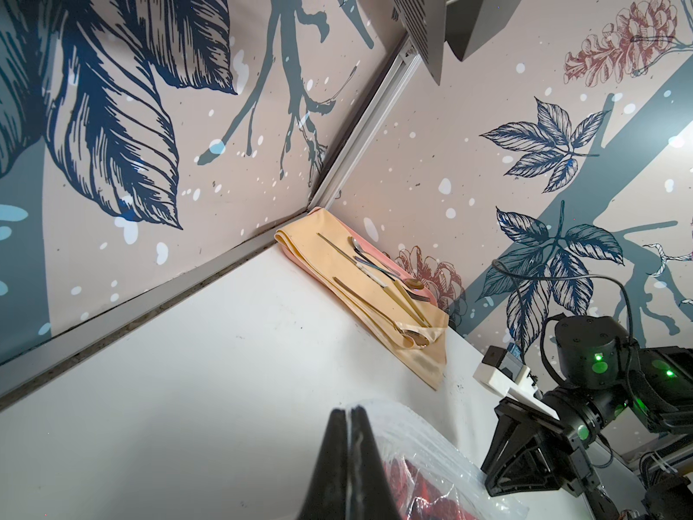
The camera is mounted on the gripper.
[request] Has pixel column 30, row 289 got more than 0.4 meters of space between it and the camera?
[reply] no
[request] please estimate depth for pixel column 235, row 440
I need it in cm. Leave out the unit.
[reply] 26.7
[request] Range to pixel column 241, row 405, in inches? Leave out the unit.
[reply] 11.5
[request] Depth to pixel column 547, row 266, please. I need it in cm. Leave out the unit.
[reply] 68.7
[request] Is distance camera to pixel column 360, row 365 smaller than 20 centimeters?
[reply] no
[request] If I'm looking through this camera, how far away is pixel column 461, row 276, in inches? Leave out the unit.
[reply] 29.5
